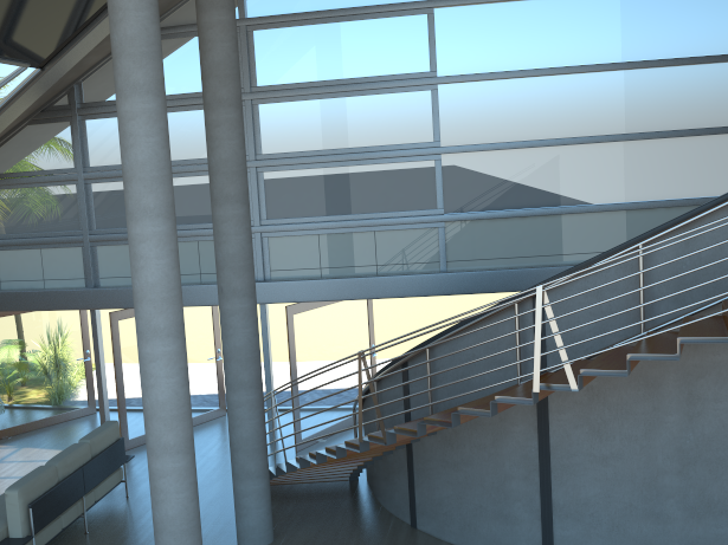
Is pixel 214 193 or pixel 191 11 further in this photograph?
pixel 191 11

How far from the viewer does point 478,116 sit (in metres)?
13.8

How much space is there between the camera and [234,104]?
396 inches

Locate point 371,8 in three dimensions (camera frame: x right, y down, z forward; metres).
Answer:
(0.08, -3.40, 13.67)

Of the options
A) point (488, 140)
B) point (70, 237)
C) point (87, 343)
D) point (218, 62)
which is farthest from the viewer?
point (87, 343)

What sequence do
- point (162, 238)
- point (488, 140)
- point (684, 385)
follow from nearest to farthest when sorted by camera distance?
point (162, 238) < point (684, 385) < point (488, 140)

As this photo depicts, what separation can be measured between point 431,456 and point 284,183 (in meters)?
5.05

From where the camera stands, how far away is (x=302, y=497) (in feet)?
39.4

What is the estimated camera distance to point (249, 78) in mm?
13947

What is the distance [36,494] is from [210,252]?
201 inches

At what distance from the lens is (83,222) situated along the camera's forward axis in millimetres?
14634

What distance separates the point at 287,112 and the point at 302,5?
140 centimetres

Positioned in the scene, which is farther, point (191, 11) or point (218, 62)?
point (191, 11)

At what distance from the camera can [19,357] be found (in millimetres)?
15681

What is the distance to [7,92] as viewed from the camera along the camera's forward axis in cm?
1306

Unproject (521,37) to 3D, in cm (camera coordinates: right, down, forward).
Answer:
(199, -300, 1368)

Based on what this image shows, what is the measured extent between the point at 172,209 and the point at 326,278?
6085 millimetres

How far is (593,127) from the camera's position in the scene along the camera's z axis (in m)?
13.8

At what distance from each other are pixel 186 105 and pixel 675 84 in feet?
20.8

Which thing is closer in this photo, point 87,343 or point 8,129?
point 8,129

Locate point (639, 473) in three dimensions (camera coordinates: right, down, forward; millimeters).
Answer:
(2313, 1698, 9032)

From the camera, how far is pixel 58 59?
1287cm

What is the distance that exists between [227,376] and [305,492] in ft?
8.14
